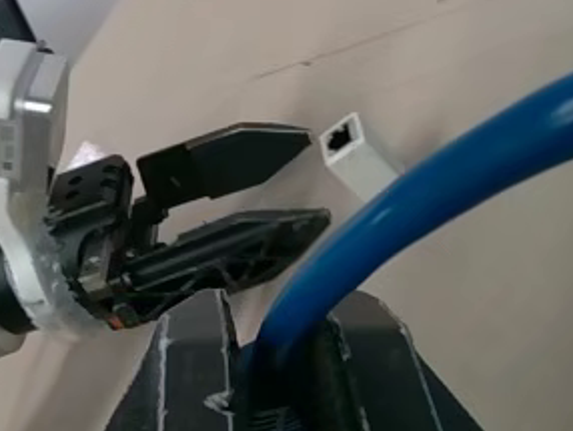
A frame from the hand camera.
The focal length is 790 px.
Give me the depth of the point at x=207, y=69. Tell me briefly. Answer: Close to 51.4 centimetres.
Could you check which is nearer to the camera, the point at x=381, y=375 or the point at x=37, y=221? Tell me briefly. Answer: The point at x=381, y=375.
How distant is the point at x=207, y=69 from the point at x=59, y=111? Tell me briefly. Answer: I'd say 23.8 centimetres.
Check whether the point at x=59, y=111 lies at a greater depth than the point at x=295, y=315. Answer yes or no. Answer: yes
Along the optical axis, what's the offset from the point at x=43, y=277 to the point at x=207, y=53? Tell me briefly. Answer: Roughly 23.9 centimetres farther from the camera.
